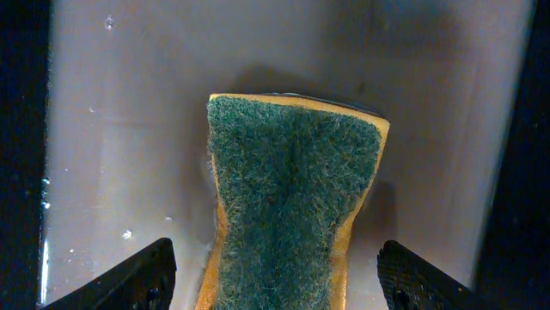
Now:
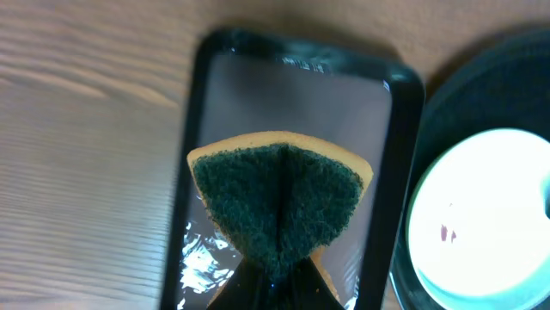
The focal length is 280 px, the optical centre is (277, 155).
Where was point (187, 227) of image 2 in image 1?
[46, 283]
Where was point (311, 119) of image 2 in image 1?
[306, 30]
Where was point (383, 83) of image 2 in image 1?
out of view
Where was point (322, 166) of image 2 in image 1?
moved
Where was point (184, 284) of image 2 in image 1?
out of view
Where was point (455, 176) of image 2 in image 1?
out of view
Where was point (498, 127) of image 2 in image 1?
out of view
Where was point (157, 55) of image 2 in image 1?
out of view
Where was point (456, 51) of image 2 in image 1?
out of view
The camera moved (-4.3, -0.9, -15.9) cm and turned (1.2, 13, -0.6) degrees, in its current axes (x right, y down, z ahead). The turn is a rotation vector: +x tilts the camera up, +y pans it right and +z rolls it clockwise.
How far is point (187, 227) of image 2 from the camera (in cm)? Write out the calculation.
Same point in image 1: (46, 283)
Lens distortion: small
Corrected for the turn = (46, 283) rotated by (-1.2, -13, 0.6) degrees = (-94, 323)
Disparity in x = -94 - 187 = -281 px
Pixels from centre = -94 - 277 = -371 px
Depth = (focal length × move right - pixels from centre × move ahead) / disparity = (280 × (-4.3) - (-371) × (-15.9)) / (-281) = (-1204 - 5898.9) / (-281) = -7102.9 / (-281) = 25.3 cm
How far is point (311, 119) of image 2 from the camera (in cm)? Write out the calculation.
Same point in image 1: (306, 30)
Lens distortion: small
Corrected for the turn = (306, 30) rotated by (-1.2, -13, 0.6) degrees = (243, 37)
Disparity in y = 37 - 119 = -82 px
Pixels from centre = 37 - 155 = -118 px
Depth = (focal length × move down - pixels from centre × move ahead) / disparity = (280 × (-0.9) - (-118) × (-15.9)) / (-82) = (-252 - 1876.2) / (-82) = -2128.2 / (-82) = 26.0 cm
